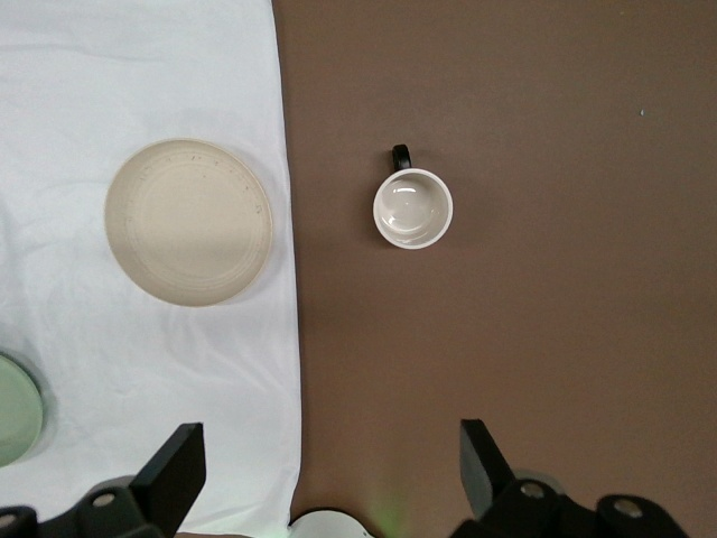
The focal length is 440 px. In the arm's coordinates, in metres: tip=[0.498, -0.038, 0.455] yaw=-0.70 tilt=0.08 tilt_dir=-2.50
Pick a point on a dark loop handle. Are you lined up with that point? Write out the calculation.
Dark loop handle: pixel (401, 159)
Going straight down, the gripper lands at: (356, 248)
Gap right in the picture ≈ 0.060 m
Gap up in the picture ≈ 0.120 m
Picture right, in the arm's axes = (cos(yaw), sin(yaw)) = (cos(-0.70), sin(-0.70)) = (0.765, -0.644)
Picture up, in the arm's axes = (-sin(yaw), cos(yaw)) = (0.644, 0.765)
Move = gap right × picture right + gap up × picture up = 0.060 × (0.765, -0.644) + 0.120 × (0.644, 0.765) = (0.123, 0.053) m
New position = tip + move = (0.498, -0.038) + (0.123, 0.053) = (0.621, 0.015) m
Distance to move = √(0.123² + 0.053²) = 0.134 m
Lined up (within 0.02 m)? 0.134 ≥ 0.02, so no
